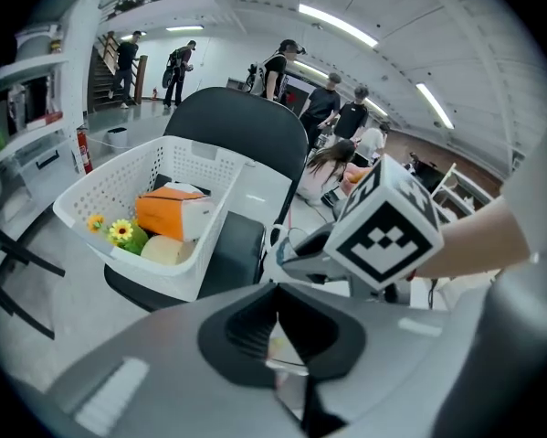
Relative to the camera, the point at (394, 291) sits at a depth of 12.5 centimeters.
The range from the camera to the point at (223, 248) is 38.1 centimeters.
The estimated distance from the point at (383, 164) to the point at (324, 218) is 154.1 centimeters.
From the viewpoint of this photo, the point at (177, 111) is 29.5 centimeters away.
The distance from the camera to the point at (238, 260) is 37.5 centimeters.
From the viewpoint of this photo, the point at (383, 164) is 8.7 centimeters away.
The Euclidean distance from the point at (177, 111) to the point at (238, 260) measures 48.0 centimeters.
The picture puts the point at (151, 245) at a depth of 19.8 centimeters.
